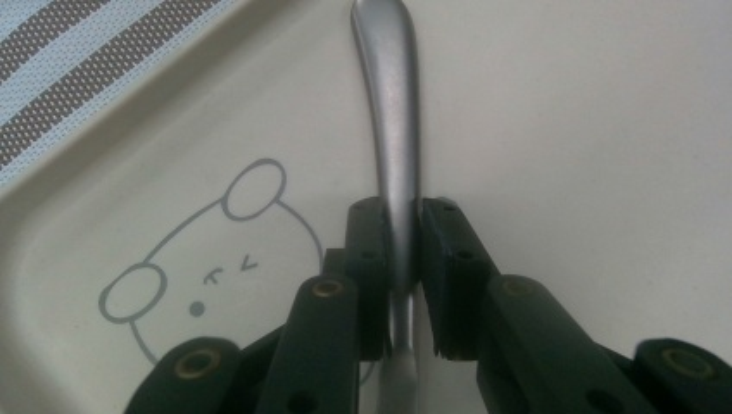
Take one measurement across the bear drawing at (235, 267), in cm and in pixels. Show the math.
Actual size ≈ 6.3 cm
Opposite edges: (139, 350), (299, 213)
Apparent size = √((299 − 139)² + (350 − 213)²) = 211 px
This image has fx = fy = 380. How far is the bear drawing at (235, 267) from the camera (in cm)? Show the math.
Depth = focal length × actual size / apparent size = 380 × 6.3 / 211 = 11.3 cm
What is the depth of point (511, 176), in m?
0.12
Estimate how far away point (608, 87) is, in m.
0.12
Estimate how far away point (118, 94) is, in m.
0.12
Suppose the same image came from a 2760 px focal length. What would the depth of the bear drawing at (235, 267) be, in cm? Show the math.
Depth = focal length × actual size / apparent size = 2760 × 6.3 / 211 = 82.4 cm
